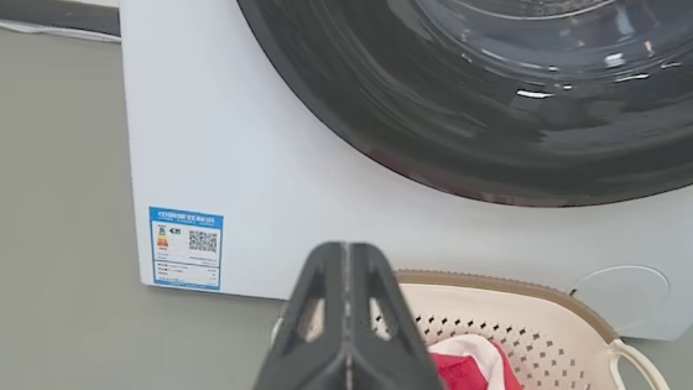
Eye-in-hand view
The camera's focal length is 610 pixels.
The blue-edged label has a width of 72 millimetres.
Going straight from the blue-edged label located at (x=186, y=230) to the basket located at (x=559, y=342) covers 378 millimetres.
